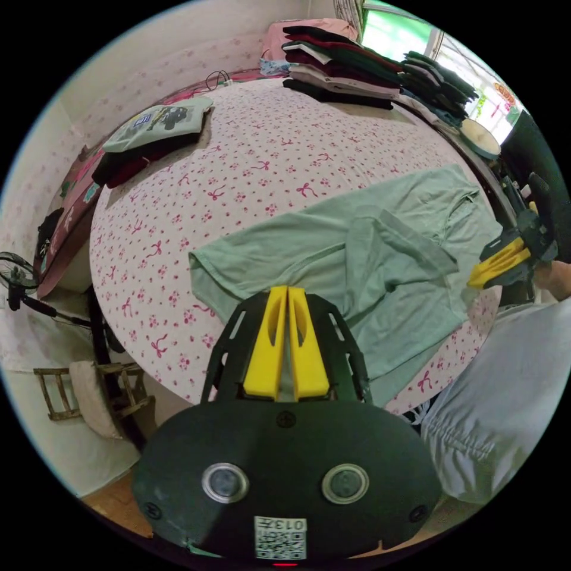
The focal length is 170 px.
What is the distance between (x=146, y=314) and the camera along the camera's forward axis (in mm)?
198

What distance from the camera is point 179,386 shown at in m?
0.179

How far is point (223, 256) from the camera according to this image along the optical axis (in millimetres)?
208

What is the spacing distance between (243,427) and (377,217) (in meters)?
0.261

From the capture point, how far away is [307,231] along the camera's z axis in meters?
0.220

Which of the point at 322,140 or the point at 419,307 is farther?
the point at 322,140

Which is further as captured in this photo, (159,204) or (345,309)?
(159,204)

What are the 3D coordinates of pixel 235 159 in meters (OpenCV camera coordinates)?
(-0.104, -0.257, 0.262)

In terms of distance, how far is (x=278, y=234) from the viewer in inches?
8.60

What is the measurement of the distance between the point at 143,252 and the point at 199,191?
0.478 ft

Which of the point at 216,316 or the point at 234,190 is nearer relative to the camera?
the point at 216,316

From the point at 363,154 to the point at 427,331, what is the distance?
0.365m

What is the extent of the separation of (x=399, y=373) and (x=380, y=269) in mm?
141

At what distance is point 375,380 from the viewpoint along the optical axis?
173 mm

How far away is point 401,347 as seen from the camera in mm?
178

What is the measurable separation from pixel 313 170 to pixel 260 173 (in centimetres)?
9.5

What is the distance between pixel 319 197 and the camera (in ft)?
0.786

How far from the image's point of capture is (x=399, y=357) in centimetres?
17.6

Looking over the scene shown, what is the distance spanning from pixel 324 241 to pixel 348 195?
0.103 meters

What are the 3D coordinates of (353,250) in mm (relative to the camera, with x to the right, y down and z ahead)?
(83, -51, 202)

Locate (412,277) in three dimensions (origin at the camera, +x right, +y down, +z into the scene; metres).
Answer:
(0.168, -0.018, 0.191)
